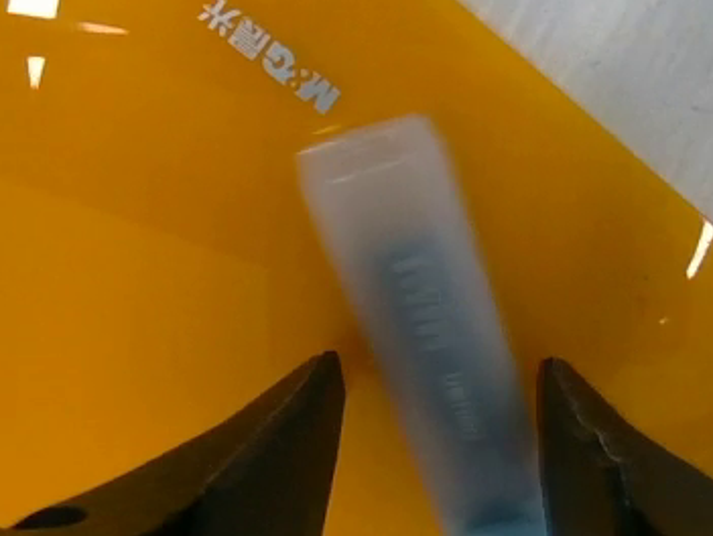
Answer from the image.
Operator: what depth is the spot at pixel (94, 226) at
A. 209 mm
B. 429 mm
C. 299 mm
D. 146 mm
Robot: D
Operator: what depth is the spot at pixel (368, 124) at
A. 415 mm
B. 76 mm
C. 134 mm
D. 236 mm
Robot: C
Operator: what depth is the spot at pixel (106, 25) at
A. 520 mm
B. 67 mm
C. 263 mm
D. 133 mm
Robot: D
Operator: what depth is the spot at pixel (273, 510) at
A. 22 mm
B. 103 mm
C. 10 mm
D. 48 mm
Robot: B
